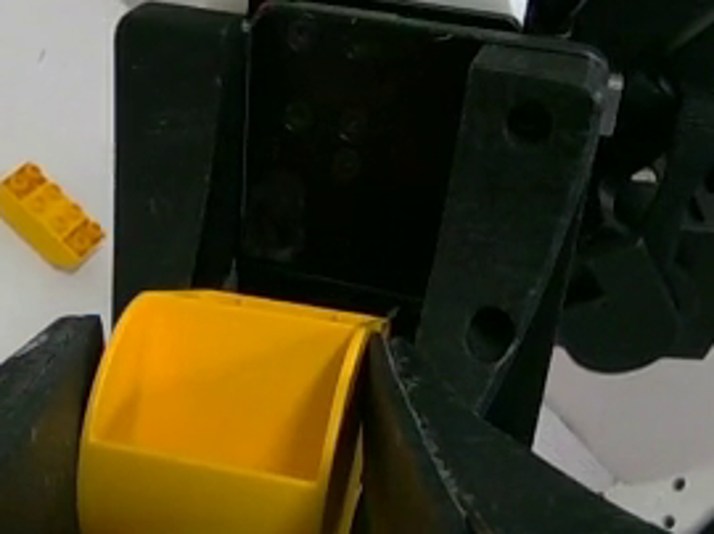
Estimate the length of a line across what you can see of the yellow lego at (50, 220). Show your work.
Physical size ≈ 6.2 cm
Opposite edges: (7, 178), (86, 256)
Size in pixels = √((86 - 7)² + (256 - 178)²) = 111 px
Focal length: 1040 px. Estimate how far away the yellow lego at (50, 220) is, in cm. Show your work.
Depth = focal length · physical size / size in pixels = 1040 · 6.2 / 111 = 58.1 cm
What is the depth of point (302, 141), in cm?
18.8
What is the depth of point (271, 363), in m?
0.136
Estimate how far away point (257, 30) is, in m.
0.182
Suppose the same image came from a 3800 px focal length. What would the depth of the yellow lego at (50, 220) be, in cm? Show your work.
Depth = focal length · physical size / size in pixels = 3800 · 6.2 / 111 = 212.3 cm
